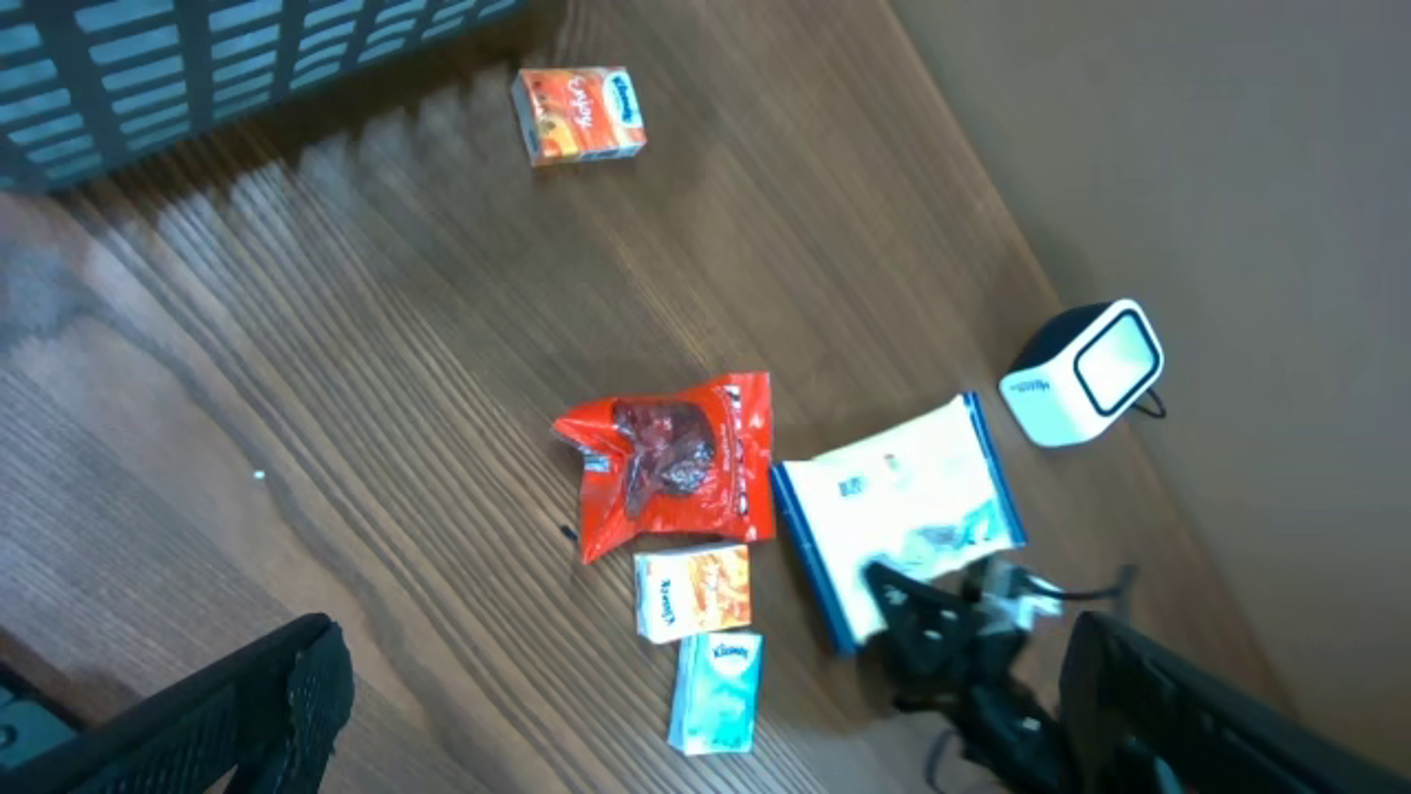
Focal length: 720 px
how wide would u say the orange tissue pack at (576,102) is 7.5 centimeters.
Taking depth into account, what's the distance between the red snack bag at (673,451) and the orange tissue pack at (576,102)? 22.0 centimeters.
